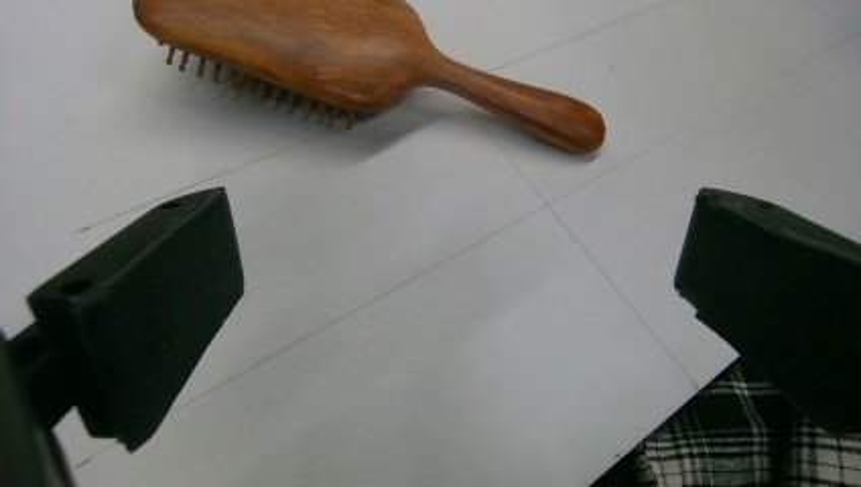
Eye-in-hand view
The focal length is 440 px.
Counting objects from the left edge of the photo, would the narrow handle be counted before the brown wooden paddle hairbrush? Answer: No
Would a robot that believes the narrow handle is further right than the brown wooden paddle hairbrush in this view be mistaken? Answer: No
